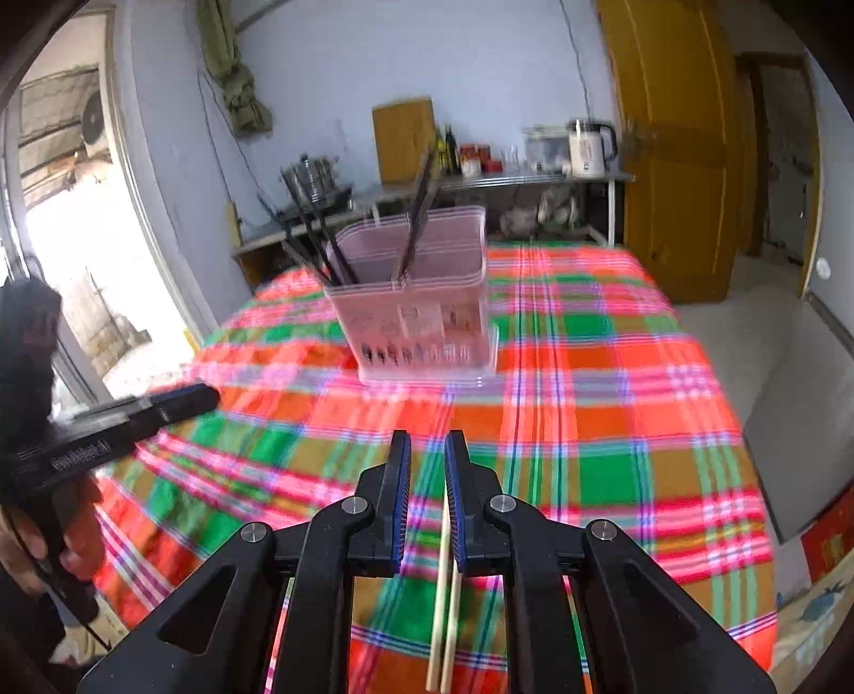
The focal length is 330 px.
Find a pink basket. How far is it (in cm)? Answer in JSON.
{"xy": [419, 329], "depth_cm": 29.3}
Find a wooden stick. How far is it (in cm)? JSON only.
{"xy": [437, 635], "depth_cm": 14.6}
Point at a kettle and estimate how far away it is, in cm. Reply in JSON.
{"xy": [588, 155], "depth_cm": 99.3}
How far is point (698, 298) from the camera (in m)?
1.38
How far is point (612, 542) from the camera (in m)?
0.06
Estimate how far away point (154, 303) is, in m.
1.25
